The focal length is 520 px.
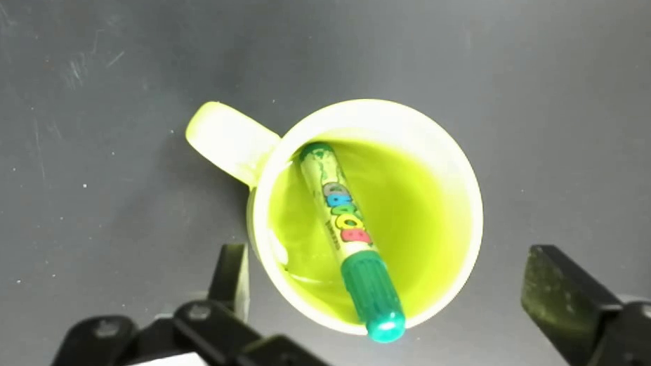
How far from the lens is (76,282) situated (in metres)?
0.257

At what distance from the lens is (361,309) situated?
18.3cm

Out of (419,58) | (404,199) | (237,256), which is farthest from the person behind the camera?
(419,58)

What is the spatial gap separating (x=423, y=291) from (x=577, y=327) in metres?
0.075

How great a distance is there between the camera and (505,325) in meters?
0.302

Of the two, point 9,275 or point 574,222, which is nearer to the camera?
point 9,275

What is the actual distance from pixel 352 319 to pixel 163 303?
0.395ft

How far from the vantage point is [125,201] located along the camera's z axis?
0.866 ft

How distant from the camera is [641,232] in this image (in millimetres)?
322

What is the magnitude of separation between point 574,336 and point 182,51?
0.225 metres

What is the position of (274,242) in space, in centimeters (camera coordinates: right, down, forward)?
(-2.8, 3.2, 27.2)

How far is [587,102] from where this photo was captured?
31.9 centimetres

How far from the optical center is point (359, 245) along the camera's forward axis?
7.88 inches

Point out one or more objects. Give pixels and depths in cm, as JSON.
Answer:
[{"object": "green cap", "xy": [373, 291], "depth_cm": 18.4}, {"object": "marker", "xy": [347, 227], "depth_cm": 20.9}]

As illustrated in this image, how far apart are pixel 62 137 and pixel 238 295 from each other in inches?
7.20

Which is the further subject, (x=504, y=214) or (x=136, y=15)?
(x=504, y=214)

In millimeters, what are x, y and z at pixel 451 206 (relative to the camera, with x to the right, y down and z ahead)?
(51, 10, 211)

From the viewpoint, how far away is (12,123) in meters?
0.255
